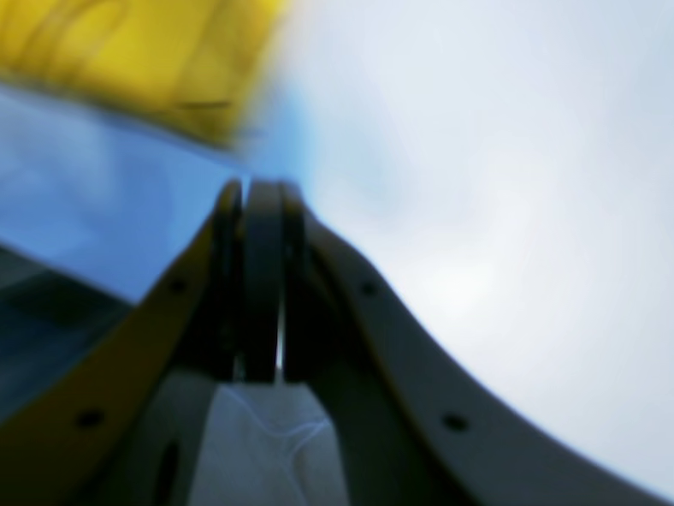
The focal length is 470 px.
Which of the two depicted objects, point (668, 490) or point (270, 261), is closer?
point (270, 261)

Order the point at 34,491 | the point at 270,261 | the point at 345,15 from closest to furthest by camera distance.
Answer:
the point at 34,491 < the point at 270,261 < the point at 345,15

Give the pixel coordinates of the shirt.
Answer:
(65, 22)

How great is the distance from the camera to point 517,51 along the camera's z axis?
0.181 meters

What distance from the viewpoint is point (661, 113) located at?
0.605 ft

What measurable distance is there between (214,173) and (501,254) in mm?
118

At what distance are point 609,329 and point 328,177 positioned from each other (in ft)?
0.396

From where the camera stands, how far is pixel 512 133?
0.186 metres

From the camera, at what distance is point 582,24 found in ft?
0.591

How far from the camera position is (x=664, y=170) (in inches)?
7.35

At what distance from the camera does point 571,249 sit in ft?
0.621

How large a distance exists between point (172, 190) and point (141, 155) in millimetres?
20

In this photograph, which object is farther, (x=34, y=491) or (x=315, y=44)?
(x=315, y=44)

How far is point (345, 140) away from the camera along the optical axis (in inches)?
7.31

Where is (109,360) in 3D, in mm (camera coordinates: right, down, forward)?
(-32, 15, 63)

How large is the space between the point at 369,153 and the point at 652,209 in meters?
0.104

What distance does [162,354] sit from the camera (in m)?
0.065

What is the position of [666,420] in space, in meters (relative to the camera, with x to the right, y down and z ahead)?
(0.125, 0.064, 0.198)
